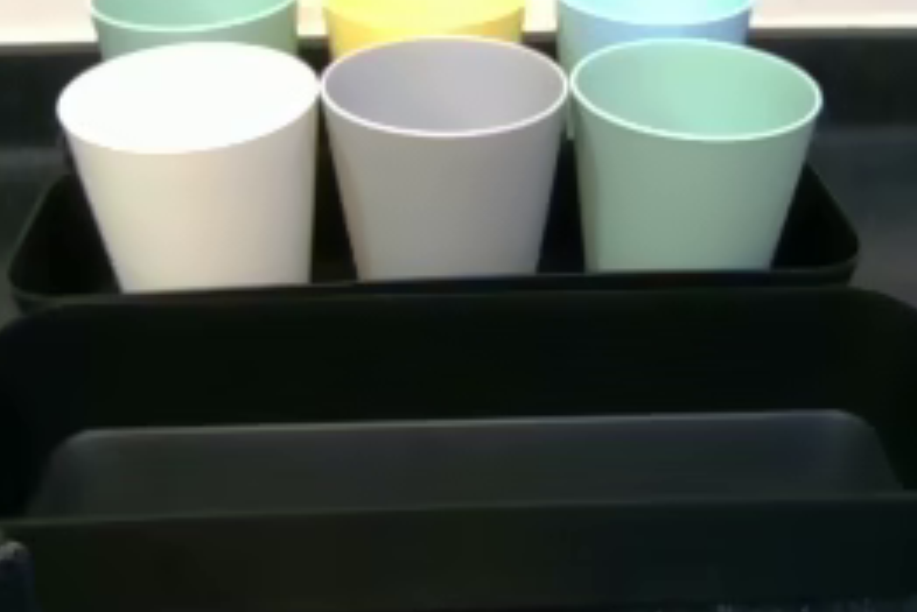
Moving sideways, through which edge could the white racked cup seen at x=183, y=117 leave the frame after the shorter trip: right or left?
Left
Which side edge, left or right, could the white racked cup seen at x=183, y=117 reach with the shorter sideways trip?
Left
